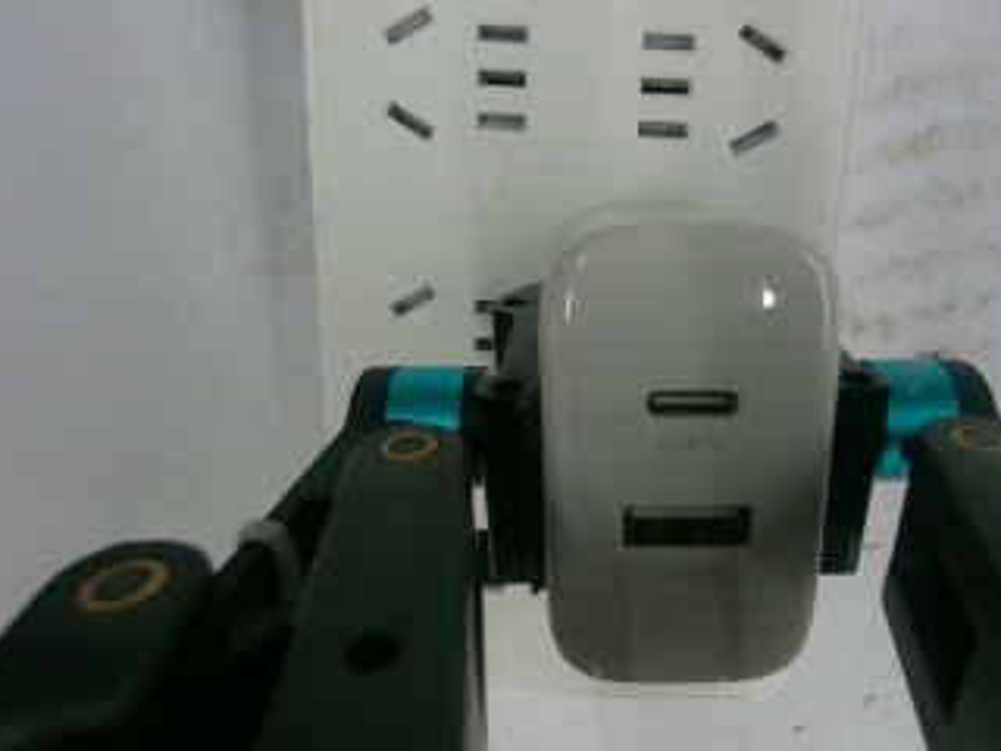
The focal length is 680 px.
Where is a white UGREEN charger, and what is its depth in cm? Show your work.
Pixel: (689, 305)
Opposite edges: (545, 450), (830, 450)
Size in pixels = 830 - 545 = 285 px
Actual size ≈ 2.6 cm
Distance from the camera = focal length · actual size / size in pixels = 680 · 2.6 / 285 = 6.2 cm
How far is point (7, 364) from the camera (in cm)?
14.8
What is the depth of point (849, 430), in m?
0.075
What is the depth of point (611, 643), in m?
0.069
